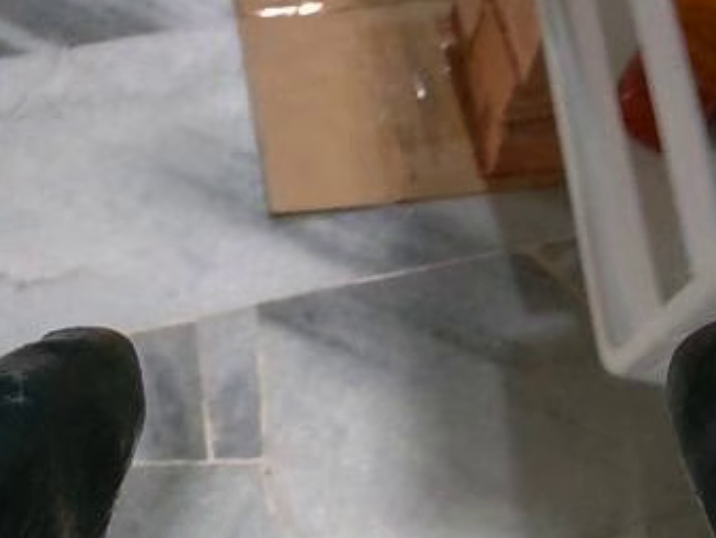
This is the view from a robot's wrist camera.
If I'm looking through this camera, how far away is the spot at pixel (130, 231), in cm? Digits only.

79.0

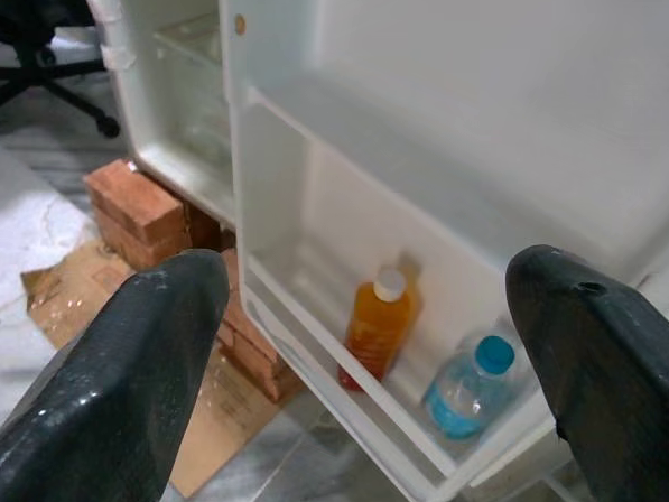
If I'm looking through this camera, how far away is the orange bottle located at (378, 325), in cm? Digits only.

45.0

